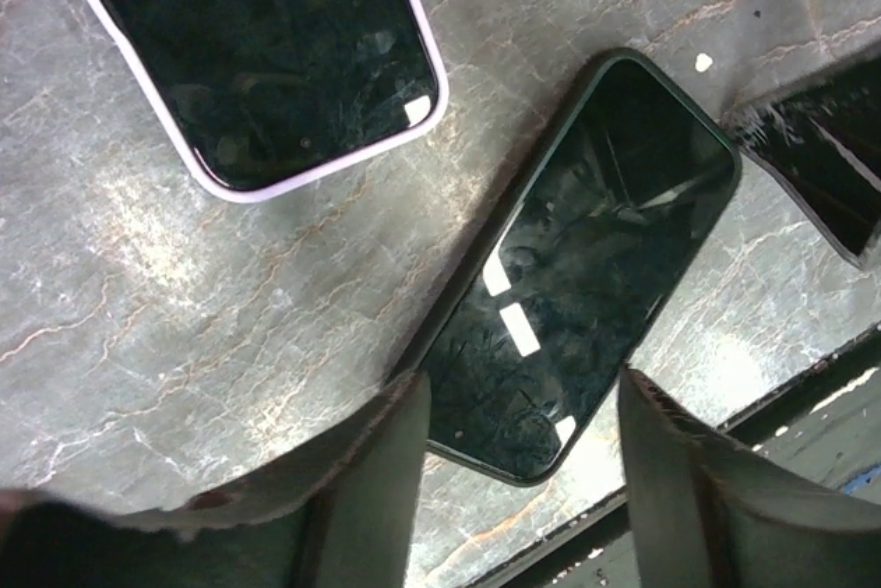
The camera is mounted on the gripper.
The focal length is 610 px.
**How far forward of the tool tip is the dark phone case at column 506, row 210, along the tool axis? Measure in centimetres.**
7.3 centimetres along the approach axis.

